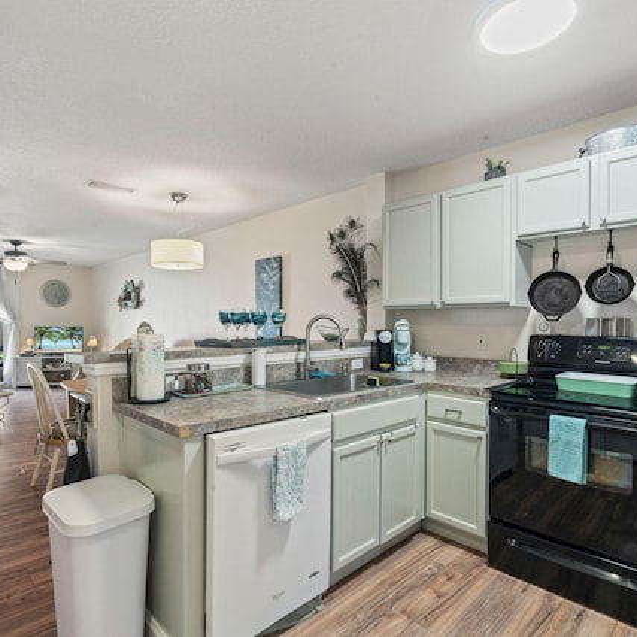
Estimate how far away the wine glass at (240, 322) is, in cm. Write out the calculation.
Opposite edges: (240, 310), (244, 337)
Real size ≈ 16.9 cm
Apparent size = √((244 − 240)² + (337 − 310)²) = 27 px
Focal length ≈ 420 px
Depth = focal length × real size / apparent size = 420 × 16.9 / 27 = 262.9 cm
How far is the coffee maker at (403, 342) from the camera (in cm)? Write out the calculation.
Opposite edges: (401, 319), (403, 372)
Real size ≈ 38.2 cm
Apparent size = √((403 − 401)² + (372 − 319)²) = 53 px
Depth = focal length × real size / apparent size = 420 × 38.2 / 53 = 302.7 cm
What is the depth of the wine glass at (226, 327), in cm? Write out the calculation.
Opposite edges: (224, 310), (227, 339)
Real size ≈ 18.1 cm
Apparent size = √((227 − 224)² + (339 − 310)²) = 29 px
Depth = focal length × real size / apparent size = 420 × 18.1 / 29 = 262.1 cm
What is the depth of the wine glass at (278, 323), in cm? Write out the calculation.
Opposite edges: (281, 308), (275, 337)
Real size ≈ 18.8 cm
Apparent size = √((281 − 275)² + (337 − 308)²) = 30 px
Depth = focal length × real size / apparent size = 420 × 18.8 / 30 = 263.2 cm
